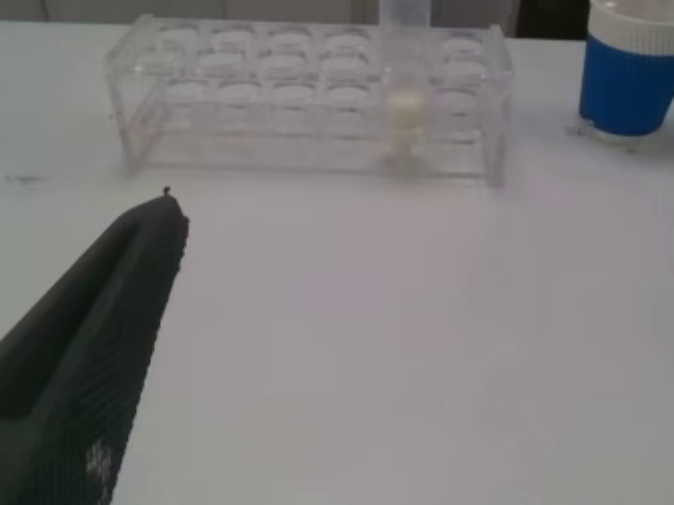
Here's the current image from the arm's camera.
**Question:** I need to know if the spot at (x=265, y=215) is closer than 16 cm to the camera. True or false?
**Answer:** False

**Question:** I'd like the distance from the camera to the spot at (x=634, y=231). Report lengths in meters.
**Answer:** 0.371 m

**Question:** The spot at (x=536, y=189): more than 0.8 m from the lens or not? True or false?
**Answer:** False

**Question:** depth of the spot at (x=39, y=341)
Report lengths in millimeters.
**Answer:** 88 mm

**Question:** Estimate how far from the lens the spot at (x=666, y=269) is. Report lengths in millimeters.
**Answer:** 346 mm

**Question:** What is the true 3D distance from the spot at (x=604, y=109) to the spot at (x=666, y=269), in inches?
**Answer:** 5.5 in

